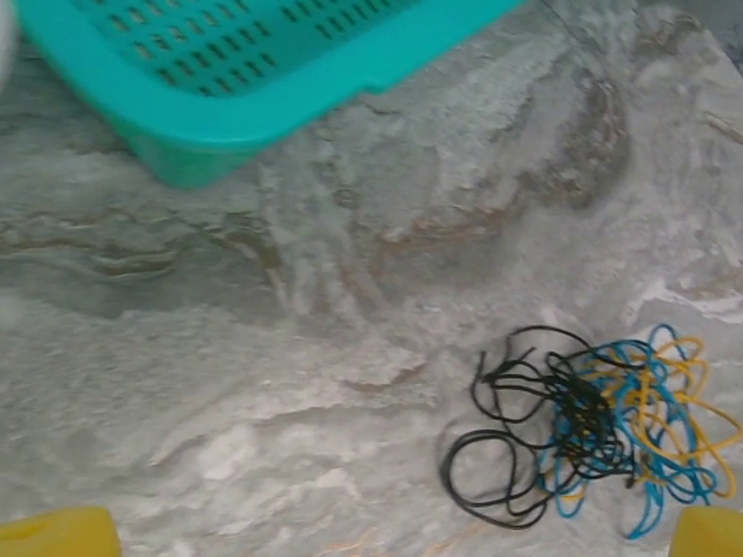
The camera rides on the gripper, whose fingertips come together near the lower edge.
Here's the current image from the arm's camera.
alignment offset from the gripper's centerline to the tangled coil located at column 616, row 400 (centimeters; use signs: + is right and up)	10.5, -7.0
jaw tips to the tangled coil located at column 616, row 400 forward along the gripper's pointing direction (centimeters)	15.2
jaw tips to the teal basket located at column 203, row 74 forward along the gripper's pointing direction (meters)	0.198
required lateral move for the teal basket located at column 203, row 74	left
